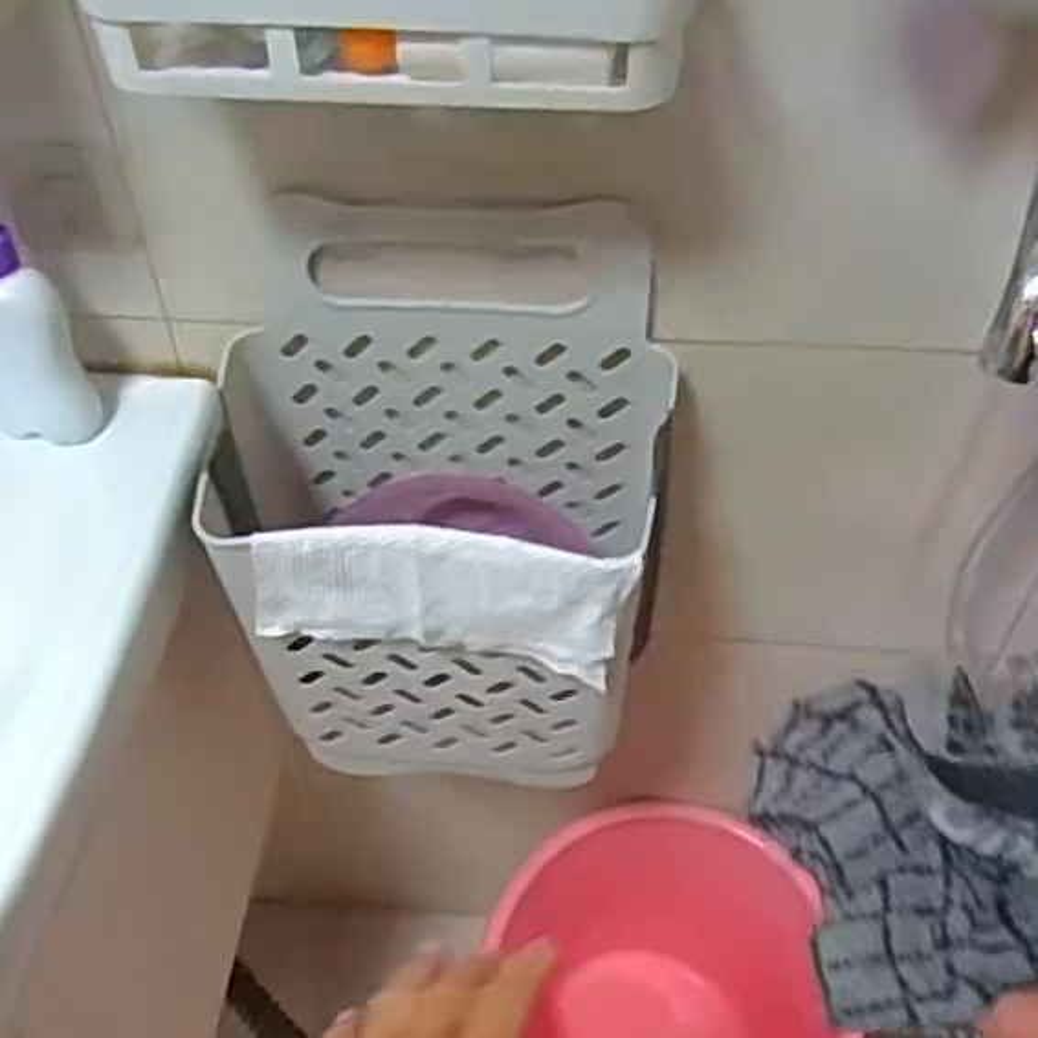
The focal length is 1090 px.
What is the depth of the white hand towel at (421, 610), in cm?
59.8
